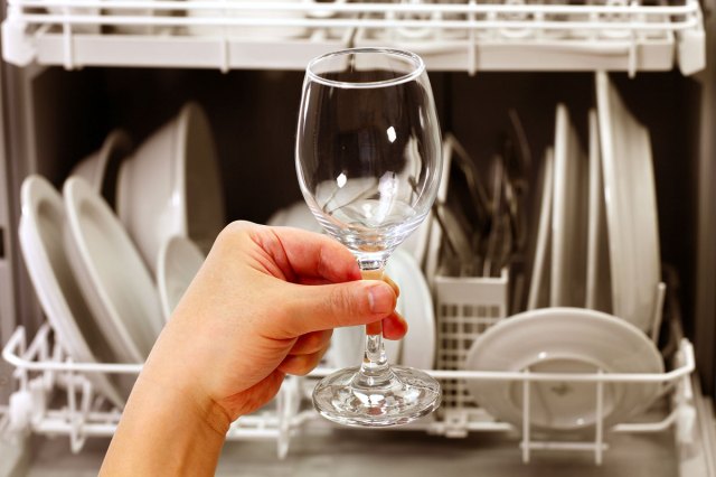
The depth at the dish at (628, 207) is 1.39m.
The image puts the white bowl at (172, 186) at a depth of 1.47m.
